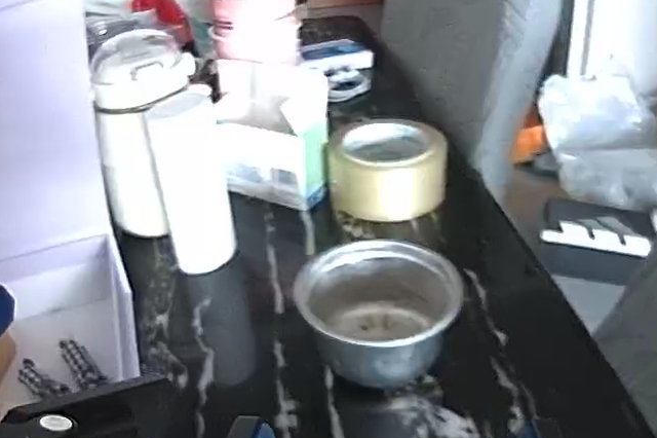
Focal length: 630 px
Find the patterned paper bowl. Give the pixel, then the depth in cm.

I can't spot any patterned paper bowl.

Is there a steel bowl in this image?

yes

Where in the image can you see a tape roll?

(387, 172)

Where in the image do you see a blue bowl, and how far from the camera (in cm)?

This image doesn't seem to have a blue bowl in it.

